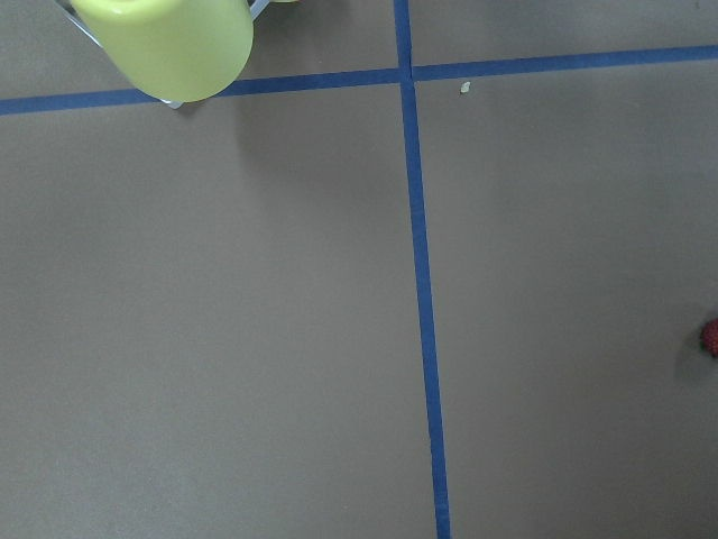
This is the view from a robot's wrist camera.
- what is distance of pixel (162, 308) to the camera
Options: 356 mm | 675 mm
- 356 mm
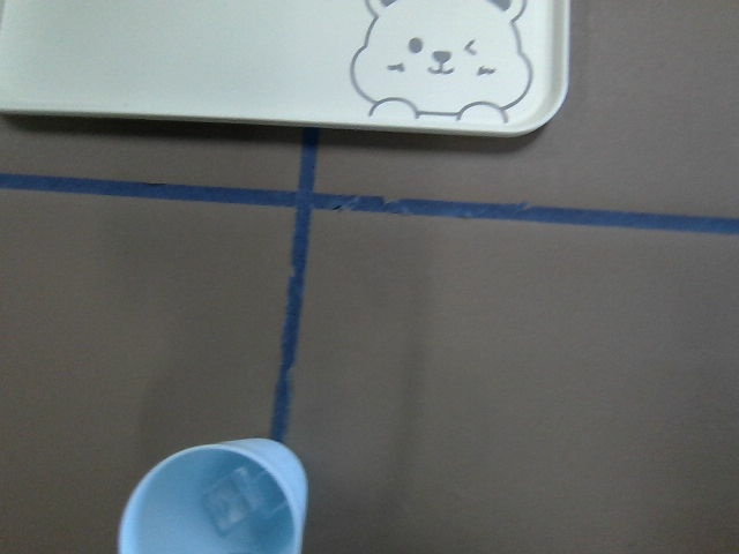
- what is distance of pixel (679, 155) to the camera
Options: 494 mm | 326 mm | 142 mm | 215 mm
- 326 mm
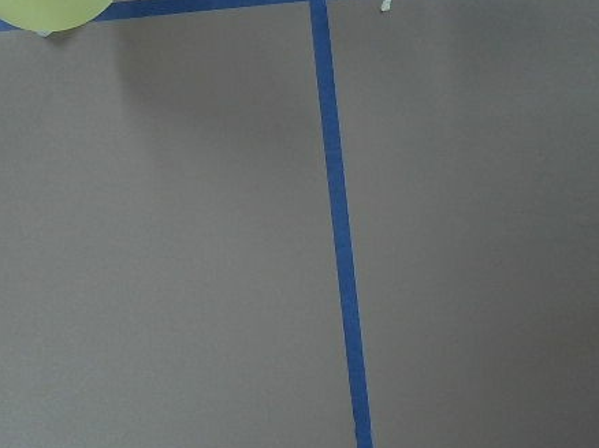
- what is distance of pixel (502, 294) to the camera
Options: 1552 mm | 769 mm | 381 mm | 3134 mm
- 381 mm
